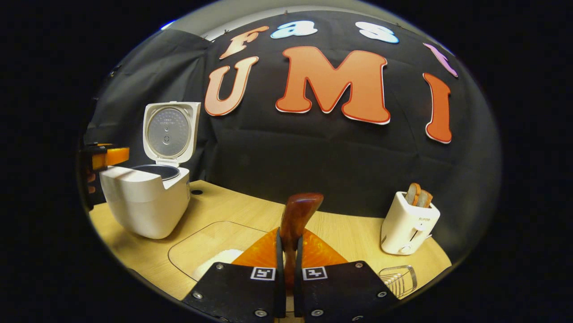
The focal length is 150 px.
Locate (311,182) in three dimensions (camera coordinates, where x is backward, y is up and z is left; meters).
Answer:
(-0.514, -0.071, -0.086)

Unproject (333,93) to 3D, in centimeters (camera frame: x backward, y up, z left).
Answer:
(-39.7, 26.3, -15.0)

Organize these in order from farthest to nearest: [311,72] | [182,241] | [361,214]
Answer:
[361,214] → [311,72] → [182,241]

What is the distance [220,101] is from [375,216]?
85.9 centimetres

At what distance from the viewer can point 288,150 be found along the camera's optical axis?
500mm

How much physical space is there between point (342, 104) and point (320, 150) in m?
0.191

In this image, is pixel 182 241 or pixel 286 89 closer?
pixel 182 241

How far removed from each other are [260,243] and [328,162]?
1.361 feet

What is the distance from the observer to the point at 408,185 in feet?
1.303

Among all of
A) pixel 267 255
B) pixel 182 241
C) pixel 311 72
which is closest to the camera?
pixel 267 255

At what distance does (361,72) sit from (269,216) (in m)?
0.663

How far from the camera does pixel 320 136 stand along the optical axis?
1.489ft

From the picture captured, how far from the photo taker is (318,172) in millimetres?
493

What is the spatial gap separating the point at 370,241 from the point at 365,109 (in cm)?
48.0

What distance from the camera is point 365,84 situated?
352 mm

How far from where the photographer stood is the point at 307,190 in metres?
0.530

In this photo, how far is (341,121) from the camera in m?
0.419

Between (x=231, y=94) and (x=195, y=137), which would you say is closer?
(x=195, y=137)

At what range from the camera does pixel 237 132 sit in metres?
0.533

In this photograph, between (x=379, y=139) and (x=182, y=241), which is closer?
(x=182, y=241)

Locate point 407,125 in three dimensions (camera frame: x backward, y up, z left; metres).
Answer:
(-0.344, 0.153, -0.409)

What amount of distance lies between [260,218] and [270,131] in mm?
349

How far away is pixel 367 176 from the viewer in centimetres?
44.3
